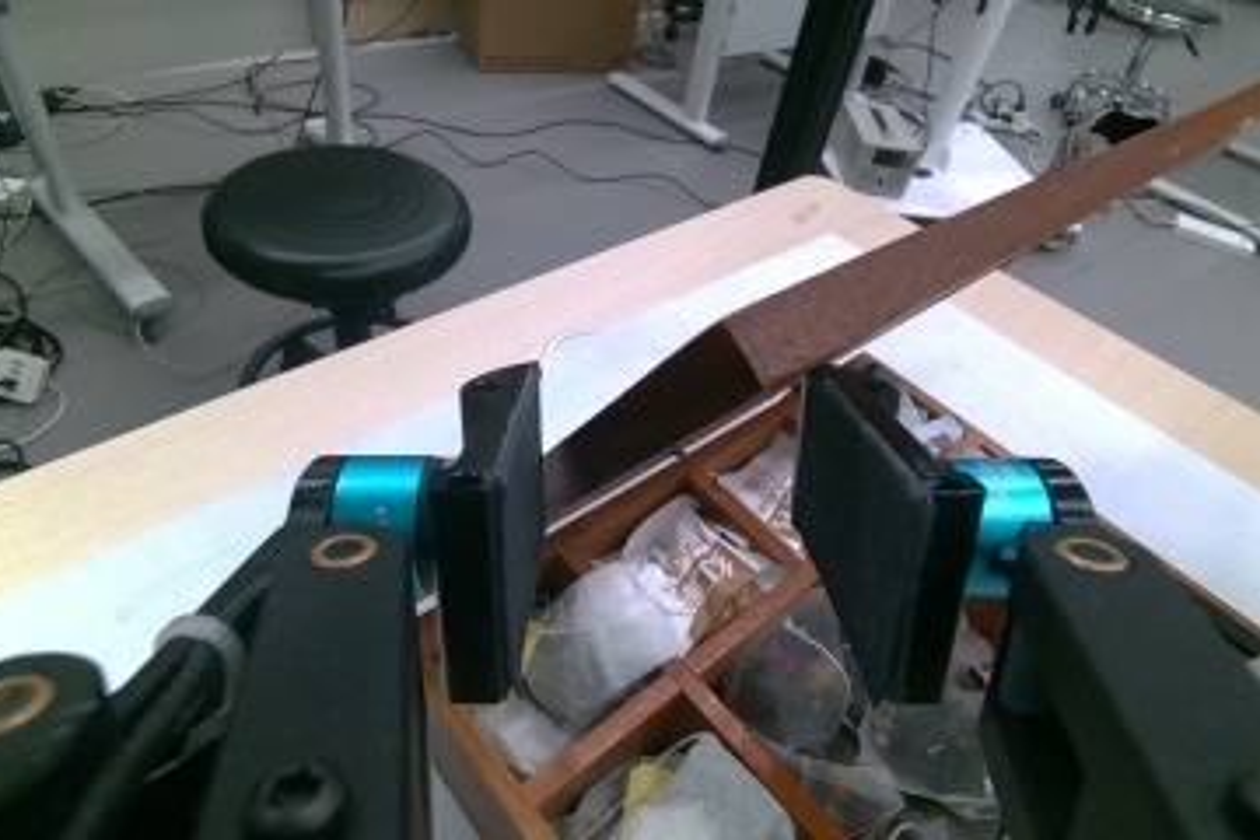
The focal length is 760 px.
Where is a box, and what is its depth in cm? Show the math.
Pixel: (526, 36)
Edge pixels: (460, 36), (631, 36)
Size in the image = 631 − 460 = 171 px
Actual size ≈ 52.7 cm
Distance from the camera = focal length × actual size ÷ size in the image = 760 × 52.7 ÷ 171 = 234.2 cm
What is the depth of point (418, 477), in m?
0.09
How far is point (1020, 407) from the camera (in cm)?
43.9
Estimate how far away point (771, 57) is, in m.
2.65
